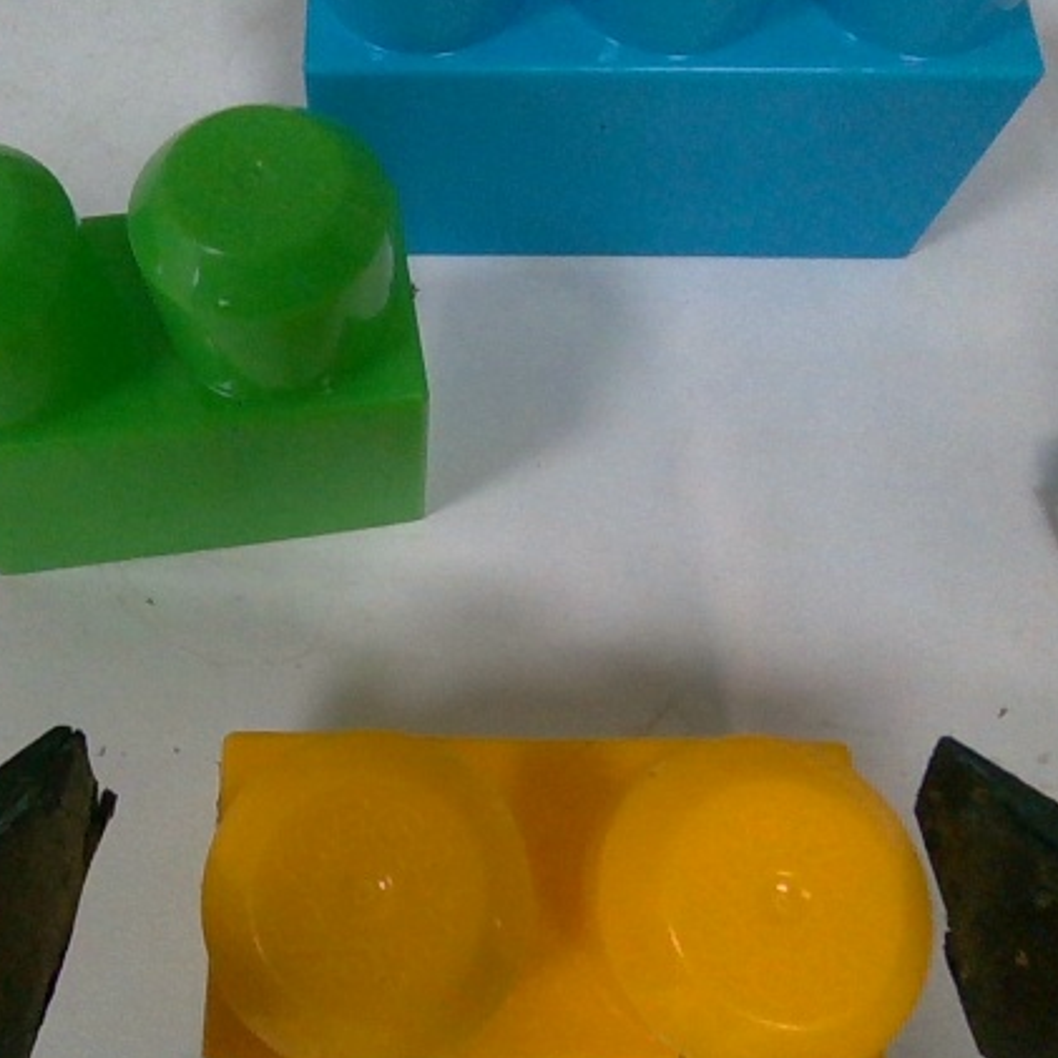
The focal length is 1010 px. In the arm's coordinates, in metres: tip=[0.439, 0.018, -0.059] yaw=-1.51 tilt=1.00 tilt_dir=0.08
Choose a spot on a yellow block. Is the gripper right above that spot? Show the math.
Yellow block: pixel (556, 910)
Spot straight below the gripper: (503, 764)
Gap right in the image ≈ 0.003 m
Gap up in the image ≈ -0.015 m
Image right, in the arm's axes = (cos(yaw), sin(yaw)) = (cos(-1.51), sin(-1.51)) = (0.061, -0.998)
Image up, in the arm's axes = (-sin(yaw), cos(yaw)) = (0.998, 0.061)
Move = gap right × image right + gap up × image up = 0.003 × (0.061, -0.998) + (-0.015) × (0.998, 0.061) = (-0.015, -0.004) m
Target = tip + move = (0.439, 0.018) + (-0.015, -0.004) = (0.424, 0.014) m
Length of the move = √((-0.015)² + (-0.004)²) = 0.016 m
Lined up (within 0.02 m)? 0.016 < 0.02, so yes
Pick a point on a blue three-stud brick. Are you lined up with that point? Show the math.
Blue three-stud brick: pixel (679, 91)
Spot straight below the gripper: (503, 764)
Gap right in the image ≈ 0.025 m
Gap up in the image ≈ 0.088 m
Image right, in the arm's axes = (cos(yaw), sin(yaw)) = (cos(-1.51), sin(-1.51)) = (0.061, -0.998)
Image up, in the arm's axes = (-sin(yaw), cos(yaw)) = (0.998, 0.061)
Move = gap right × image right + gap up × image up = 0.025 × (0.061, -0.998) + 0.088 × (0.998, 0.061) = (0.089, -0.020) m
Target = tip + move = (0.439, 0.018) + (0.089, -0.020) = (0.528, -0.002) m
Length of the move = √(0.089² + (-0.020)²) = 0.091 m
Lined up (within 0.02 m)? 0.091 ≥ 0.02, so no
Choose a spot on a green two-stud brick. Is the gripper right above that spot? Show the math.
Green two-stud brick: pixel (144, 343)
Spot straight below the gripper: (503, 764)
Gap right in the image ≈ -0.039 m
Gap up in the image ≈ 0.043 m
Image right, in the arm's axes = (cos(yaw), sin(yaw)) = (cos(-1.51), sin(-1.51)) = (0.061, -0.998)
Image up, in the arm's axes = (-sin(yaw), cos(yaw)) = (0.998, 0.061)
Move = gap right × image right + gap up × image up = -0.039 × (0.061, -0.998) + 0.043 × (0.998, 0.061) = (0.041, 0.042) m
Target = tip + move = (0.439, 0.018) + (0.041, 0.042) = (0.480, 0.060) m
Length of the move = √(0.041² + 0.042²) = 0.059 m
Lined up (within 0.02 m)? 0.059 ≥ 0.02, so no
